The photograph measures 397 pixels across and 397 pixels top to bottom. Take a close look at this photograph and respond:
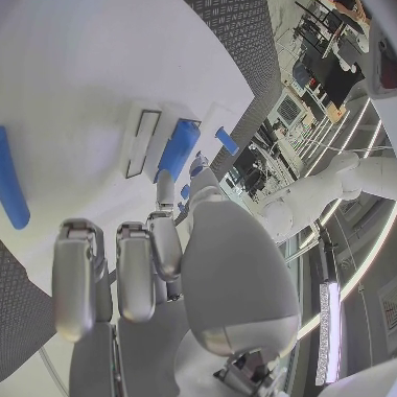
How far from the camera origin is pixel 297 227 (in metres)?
0.345

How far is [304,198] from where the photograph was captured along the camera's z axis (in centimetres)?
34.0

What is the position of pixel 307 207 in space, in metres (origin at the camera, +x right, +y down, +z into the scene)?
(0.312, 0.013, 0.336)

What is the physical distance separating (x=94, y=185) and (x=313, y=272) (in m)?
2.871

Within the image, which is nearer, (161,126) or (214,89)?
(161,126)

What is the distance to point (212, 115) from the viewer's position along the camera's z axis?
19.5cm

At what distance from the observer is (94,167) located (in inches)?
3.80

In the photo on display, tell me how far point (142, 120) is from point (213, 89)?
0.339ft

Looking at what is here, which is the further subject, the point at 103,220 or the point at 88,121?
the point at 103,220

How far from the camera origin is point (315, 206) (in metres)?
0.328

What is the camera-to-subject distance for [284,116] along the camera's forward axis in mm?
2278

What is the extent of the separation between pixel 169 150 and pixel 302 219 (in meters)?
0.393

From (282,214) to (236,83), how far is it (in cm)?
29.3

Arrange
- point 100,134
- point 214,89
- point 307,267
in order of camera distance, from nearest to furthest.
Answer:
1. point 100,134
2. point 214,89
3. point 307,267

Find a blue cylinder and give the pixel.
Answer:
(4, 174)

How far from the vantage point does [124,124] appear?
9.8 cm

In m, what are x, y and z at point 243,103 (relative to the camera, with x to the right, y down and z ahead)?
(0.088, -0.150, 0.251)

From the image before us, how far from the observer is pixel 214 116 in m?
0.201
